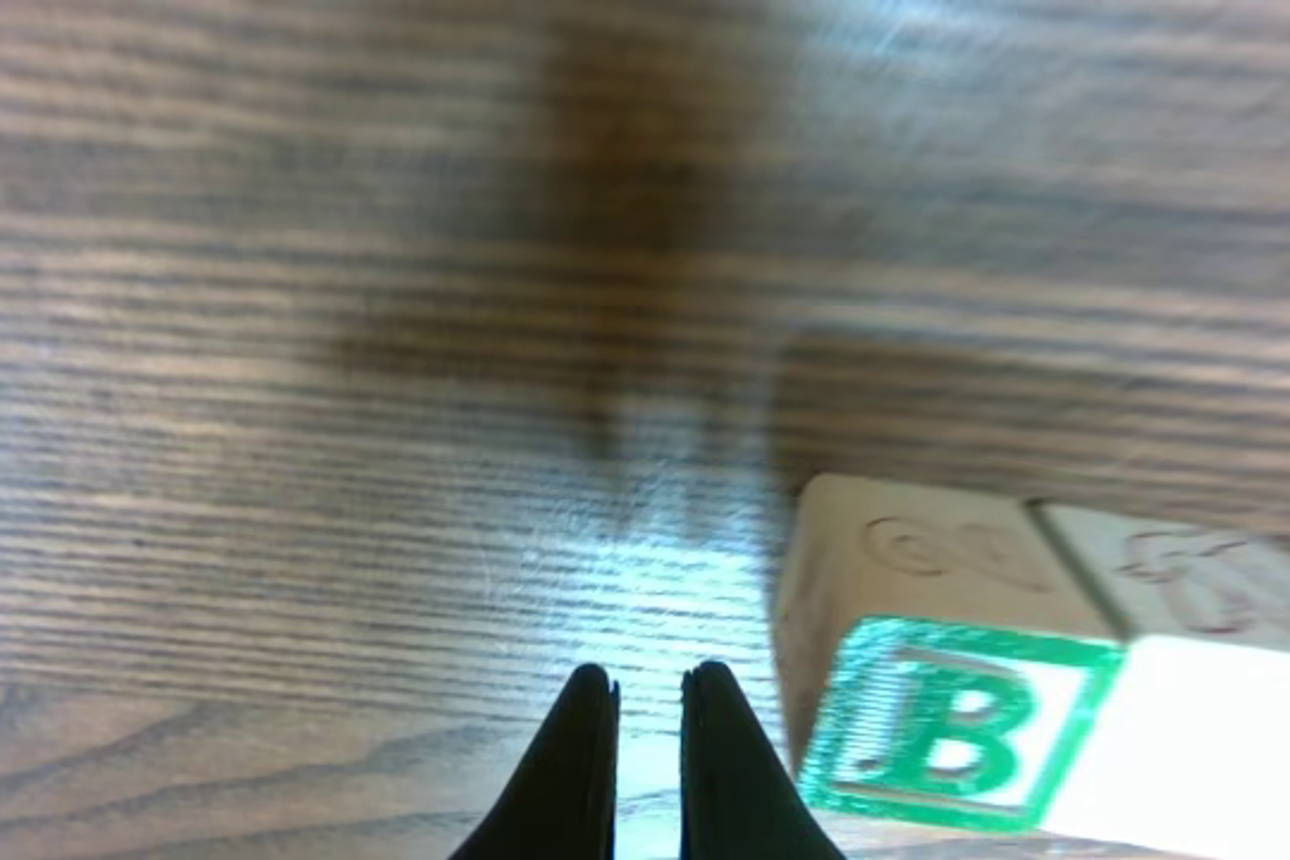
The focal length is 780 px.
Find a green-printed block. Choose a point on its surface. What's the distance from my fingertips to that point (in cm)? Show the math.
Where the fingertips would meet: pixel (630, 706), depth: about 9.5 cm
Green-printed block: pixel (961, 703), depth: about 8.3 cm
Forward = object depth - fingertip depth = 8.3 - 9.5 = -1.2 cm
Right of the fingertips: about 3.6 cm
Down from the fingertips: about -0.5 cm
Distance = sqrt(forward^2 + right^2 + down^2) = sqrt((-1.2)^2 + 3.6^2 + (-0.5)^2) = 3.8 cm
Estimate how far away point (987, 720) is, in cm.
8.3
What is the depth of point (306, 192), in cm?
9.4
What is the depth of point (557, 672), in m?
0.124
